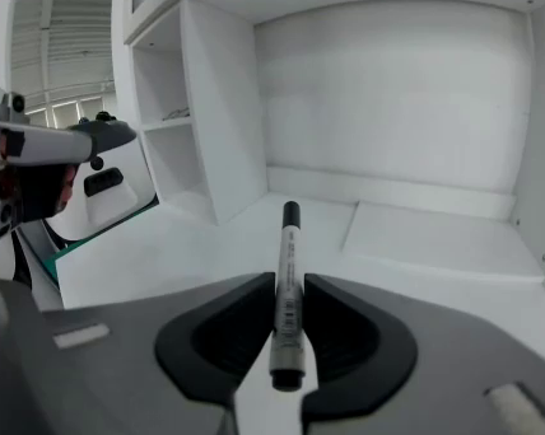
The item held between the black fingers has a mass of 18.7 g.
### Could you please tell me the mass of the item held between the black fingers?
The item held between the black fingers has a mass of 18.7 g.

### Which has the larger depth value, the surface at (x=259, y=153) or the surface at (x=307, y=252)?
surface at (x=259, y=153)

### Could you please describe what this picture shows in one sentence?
A gripper with black fingers holds a grey marker with black ends above a white surface, with white shelving behind it and other equipment at the left.

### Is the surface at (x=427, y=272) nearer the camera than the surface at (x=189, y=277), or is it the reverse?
surface at (x=427, y=272)

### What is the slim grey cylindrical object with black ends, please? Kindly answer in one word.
Marker

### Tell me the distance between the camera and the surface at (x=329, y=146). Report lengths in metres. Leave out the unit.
0.463

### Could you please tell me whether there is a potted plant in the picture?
No, there is no potted plant in the picture.

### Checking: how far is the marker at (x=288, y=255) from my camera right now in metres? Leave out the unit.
0.130

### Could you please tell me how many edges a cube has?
A cube has 12 edges.

